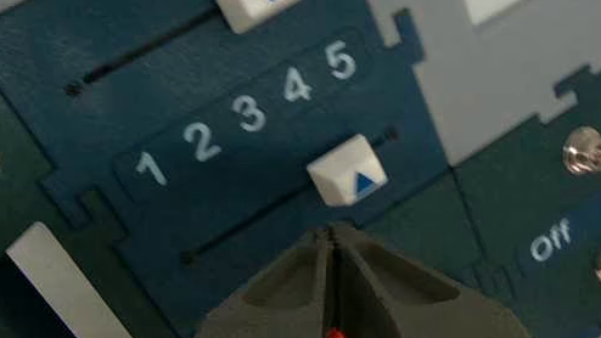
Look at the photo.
**Question:** The bottom slider located at (348,170) — how wide is it in reality in centimetres?
**Answer:** The bottom slider located at (348,170): about 1.9 cm.

**Question:** Quick one: depth of the bottom slider located at (348,170) in centimetres?
**Answer:** Estimated at 14.3 cm.

